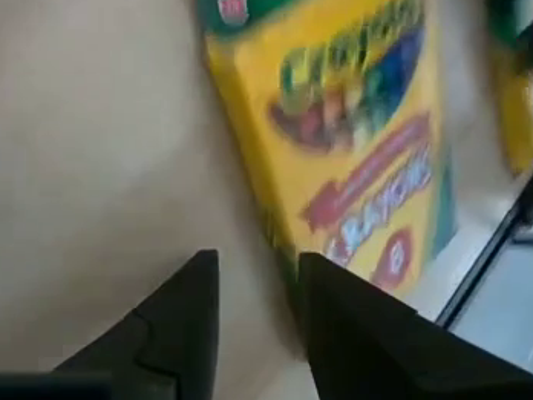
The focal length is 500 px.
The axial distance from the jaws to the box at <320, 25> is 0.010 m.
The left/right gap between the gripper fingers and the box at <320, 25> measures 0.012 m to the right.
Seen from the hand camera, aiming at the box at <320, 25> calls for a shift up.
